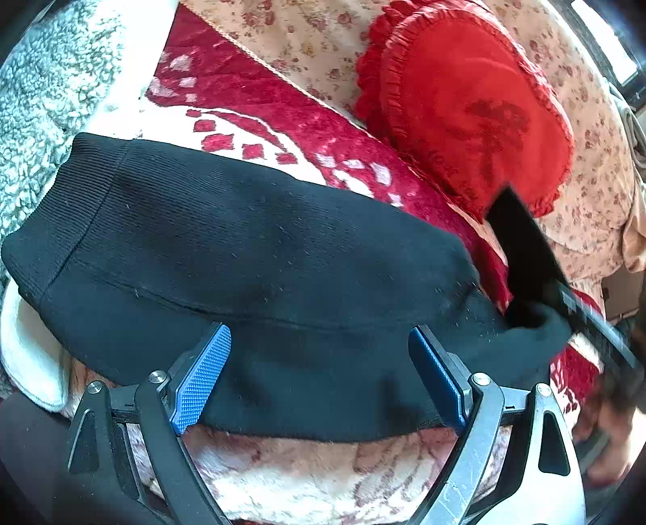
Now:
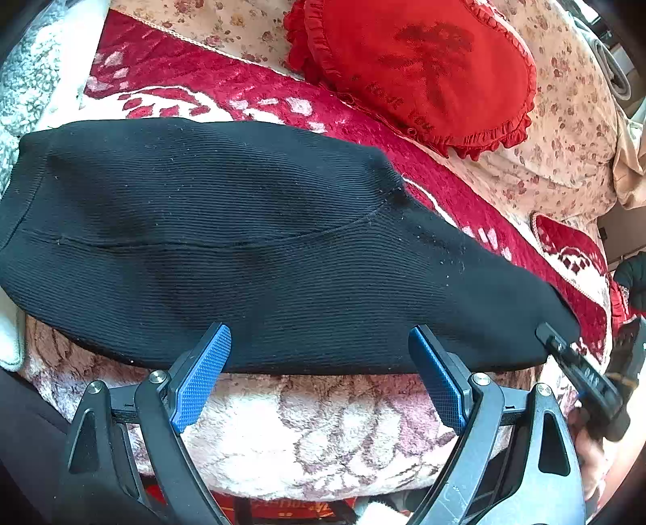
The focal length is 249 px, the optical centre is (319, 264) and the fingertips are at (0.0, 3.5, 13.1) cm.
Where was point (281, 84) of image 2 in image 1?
[360, 141]
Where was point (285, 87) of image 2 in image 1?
[365, 147]
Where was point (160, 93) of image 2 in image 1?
[236, 121]
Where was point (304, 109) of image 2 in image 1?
[386, 179]
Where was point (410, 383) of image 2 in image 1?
[445, 434]
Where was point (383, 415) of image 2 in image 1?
[423, 460]
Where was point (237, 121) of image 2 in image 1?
[333, 188]
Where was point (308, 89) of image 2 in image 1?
[382, 151]
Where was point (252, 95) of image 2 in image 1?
[337, 151]
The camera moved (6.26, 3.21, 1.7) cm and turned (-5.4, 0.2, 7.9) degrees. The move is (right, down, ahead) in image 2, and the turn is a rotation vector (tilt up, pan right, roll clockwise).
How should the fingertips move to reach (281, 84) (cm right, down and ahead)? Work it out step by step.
Same point in image 1: (360, 141)
Lens distortion: too large to triangulate
Depth ≈ 21.0 cm
Right of the camera ≈ -4.0 cm
Down from the camera ≈ -18.9 cm
From the fingertips = (right, down, depth) - fingertips = (-4.0, -18.9, 21.0) - (0.0, 3.5, 13.1) = (-4.0, -22.4, 7.9) cm
If I closed now, would that point be between the fingertips? no
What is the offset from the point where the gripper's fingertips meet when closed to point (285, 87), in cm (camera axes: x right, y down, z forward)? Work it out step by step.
Same point in image 1: (365, 147)
Lens distortion: too large to triangulate
Depth ≈ 20.8 cm
Right of the camera ≈ -3.5 cm
Down from the camera ≈ -18.2 cm
From the fingertips = (right, down, depth) - fingertips = (-3.5, -18.2, 20.8) - (0.0, 3.5, 13.1) = (-3.5, -21.7, 7.7) cm
If I closed now, would that point be between the fingertips? no
